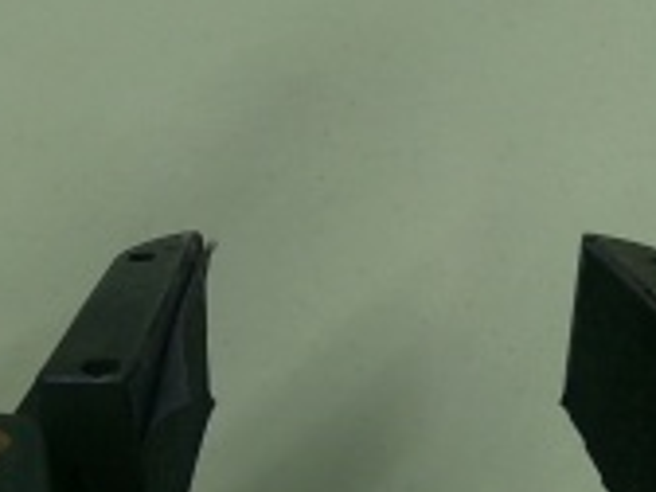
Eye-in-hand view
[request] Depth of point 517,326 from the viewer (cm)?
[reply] around 22.2 centimeters
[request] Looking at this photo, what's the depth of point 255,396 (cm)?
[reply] around 20.4 centimeters
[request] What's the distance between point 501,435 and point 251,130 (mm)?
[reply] around 101 millimeters
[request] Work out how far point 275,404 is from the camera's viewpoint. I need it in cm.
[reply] around 20.5 centimeters
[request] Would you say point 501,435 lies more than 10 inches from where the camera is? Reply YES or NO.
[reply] NO
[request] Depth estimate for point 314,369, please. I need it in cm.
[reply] around 20.9 centimeters
